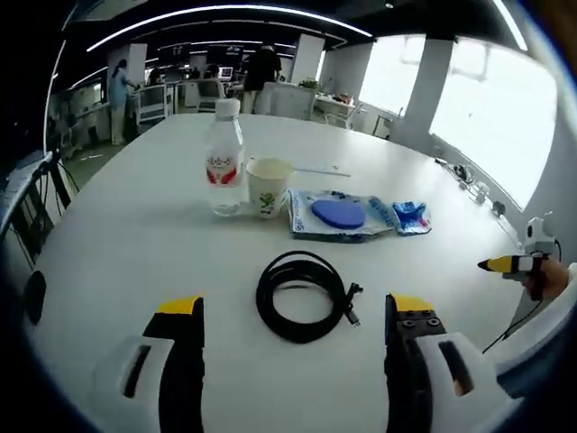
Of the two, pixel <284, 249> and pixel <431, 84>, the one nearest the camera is pixel <284, 249>.
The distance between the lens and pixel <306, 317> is 20 centimeters.
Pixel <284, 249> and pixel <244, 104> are 256 centimeters apart.
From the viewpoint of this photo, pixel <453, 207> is 55 centimeters away.
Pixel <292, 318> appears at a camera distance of 19 centimeters.
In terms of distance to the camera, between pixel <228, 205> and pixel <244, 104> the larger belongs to pixel <244, 104>.
